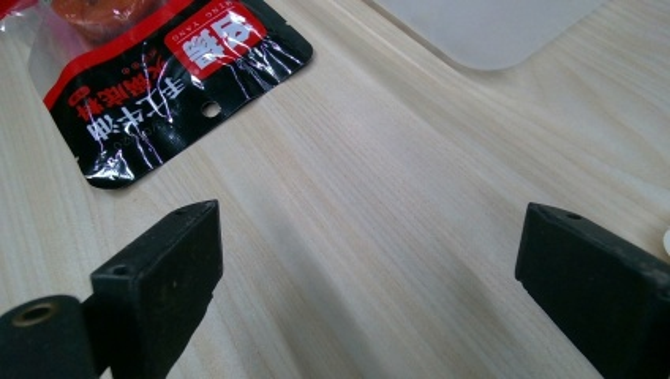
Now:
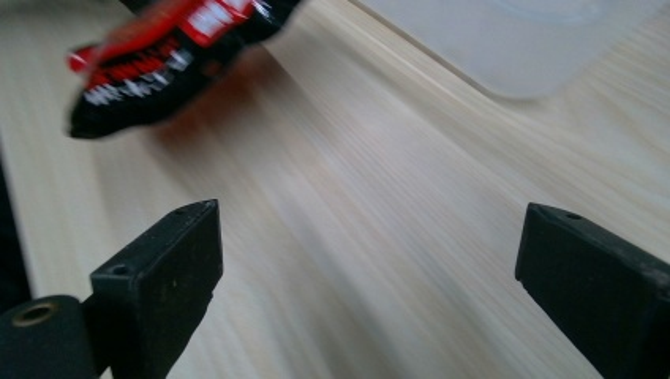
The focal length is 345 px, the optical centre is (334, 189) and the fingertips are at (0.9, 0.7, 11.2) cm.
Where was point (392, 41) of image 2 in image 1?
[356, 8]
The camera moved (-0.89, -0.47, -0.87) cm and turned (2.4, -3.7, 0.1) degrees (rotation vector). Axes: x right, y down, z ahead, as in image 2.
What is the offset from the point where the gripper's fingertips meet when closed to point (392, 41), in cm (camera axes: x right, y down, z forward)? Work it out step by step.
Match in image 1: (356, 8)
Lens distortion: small
Corrected for the turn = (356, 8) rotated by (-2.4, 3.7, -0.1) degrees = (378, 25)
Shift in y = 25 - 41 = -16 px
Pixels from centre = 25 - 189 = -164 px
Depth = (focal length · move down - pixels from centre · move ahead) / shift = (345 · (-0.47) - (-164) · (-0.87)) / (-16) = (-162.15 - 142.68) / (-16) = -304.83 / (-16) = 19.1 cm
Right of the camera = (x - centre x) · depth / focal length = (392 - 334) · 19.1 / 345 = 3.2 cm
Down from the camera = (y - centre y) · depth / focal length = (41 - 189) · 19.1 / 345 = -8.2 cm
From the fingertips = (right, down, depth) - fingertips = (3.2, -8.2, 19.1) - (0.9, 0.7, 11.2) = (2.3, -8.9, 7.9) cm
Between the fingers? no
